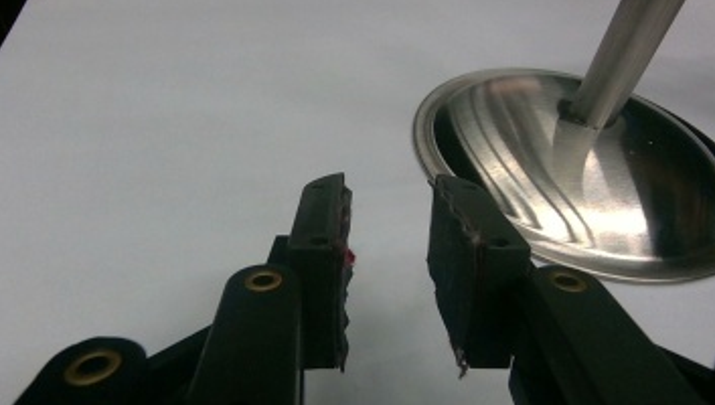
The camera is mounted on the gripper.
How far does the camera sit from the surface at [361, 156], in cm? Reply in plain English. 18.9 centimetres, roughly.
How far does the camera sit from the surface at [381, 7], in cm? Reply in plain English. 30.9 centimetres, roughly.
How far does the camera sit from the surface at [353, 63], in cm? Reply in plain English. 24.7 centimetres, roughly.
How far does the camera sit from the surface at [134, 122], in cm? Reply in plain English. 19.5 centimetres, roughly.
How far does the camera sit from the surface at [460, 262], in cm? Reply in plain English. 8.1 centimetres, roughly.
How far does the camera sit from the surface at [523, 391], in cm? Reply in plain English. 7.1 centimetres, roughly.
If I'm looking through this camera, how far away is the surface at [586, 175], in cm? Reply in plain English. Roughly 18.0 centimetres from the viewpoint.
